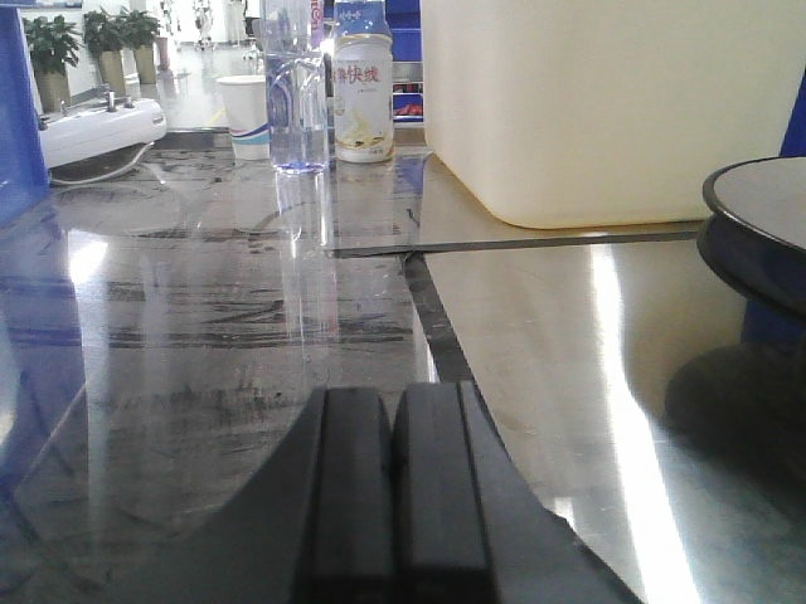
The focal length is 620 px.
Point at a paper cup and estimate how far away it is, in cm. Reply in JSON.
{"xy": [242, 116], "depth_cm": 68.3}
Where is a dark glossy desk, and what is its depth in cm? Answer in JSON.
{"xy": [203, 379], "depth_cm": 29.5}
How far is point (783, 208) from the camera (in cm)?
30.7
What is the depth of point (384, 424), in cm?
9.6
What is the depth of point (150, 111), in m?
0.642
